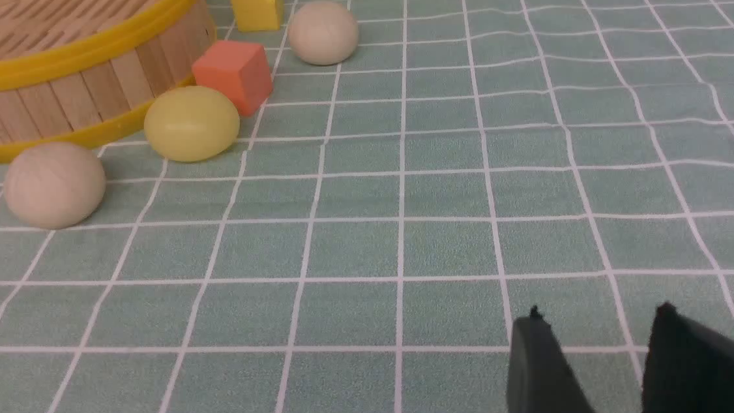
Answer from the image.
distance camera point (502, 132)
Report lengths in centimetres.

36.8 cm

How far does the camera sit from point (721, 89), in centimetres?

36.2 cm

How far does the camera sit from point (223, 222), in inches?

13.8 in

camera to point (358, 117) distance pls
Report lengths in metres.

0.406 m

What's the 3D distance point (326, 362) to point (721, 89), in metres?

0.288 m

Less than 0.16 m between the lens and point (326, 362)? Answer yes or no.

no

